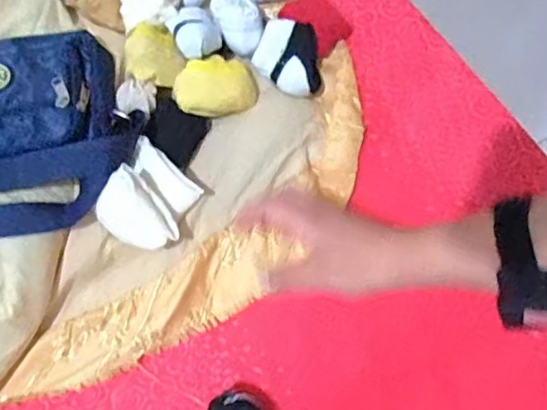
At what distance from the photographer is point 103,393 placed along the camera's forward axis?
1.730 feet

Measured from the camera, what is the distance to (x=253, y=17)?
1.843 ft

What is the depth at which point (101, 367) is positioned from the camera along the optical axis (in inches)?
20.41

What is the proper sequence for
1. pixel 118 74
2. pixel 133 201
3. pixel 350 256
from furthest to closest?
pixel 118 74 > pixel 133 201 > pixel 350 256

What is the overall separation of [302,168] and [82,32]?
0.257 meters

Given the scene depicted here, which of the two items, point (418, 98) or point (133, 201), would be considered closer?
point (133, 201)

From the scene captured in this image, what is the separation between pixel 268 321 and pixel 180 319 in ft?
0.281

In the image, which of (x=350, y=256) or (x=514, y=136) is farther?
(x=514, y=136)

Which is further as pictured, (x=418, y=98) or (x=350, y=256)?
(x=418, y=98)

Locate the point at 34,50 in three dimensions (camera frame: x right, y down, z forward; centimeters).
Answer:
(-23.3, -15.1, 53.6)

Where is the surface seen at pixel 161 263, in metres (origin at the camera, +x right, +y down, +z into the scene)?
(-0.110, 0.057, 0.544)

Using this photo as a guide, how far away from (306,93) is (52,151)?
25.2 centimetres

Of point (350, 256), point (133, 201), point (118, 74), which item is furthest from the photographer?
point (118, 74)

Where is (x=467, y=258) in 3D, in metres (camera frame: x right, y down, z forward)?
(0.127, 0.035, 0.367)

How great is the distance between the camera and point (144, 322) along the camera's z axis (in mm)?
537

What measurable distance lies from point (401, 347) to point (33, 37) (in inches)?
18.56

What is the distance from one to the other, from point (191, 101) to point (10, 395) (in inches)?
12.92

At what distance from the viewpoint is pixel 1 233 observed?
0.480 metres

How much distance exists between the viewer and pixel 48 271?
1.646 ft

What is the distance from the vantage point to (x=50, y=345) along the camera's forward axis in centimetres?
53.2

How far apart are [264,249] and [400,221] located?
139mm

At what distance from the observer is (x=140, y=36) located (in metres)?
0.550

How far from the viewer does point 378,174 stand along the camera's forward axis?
1.891ft
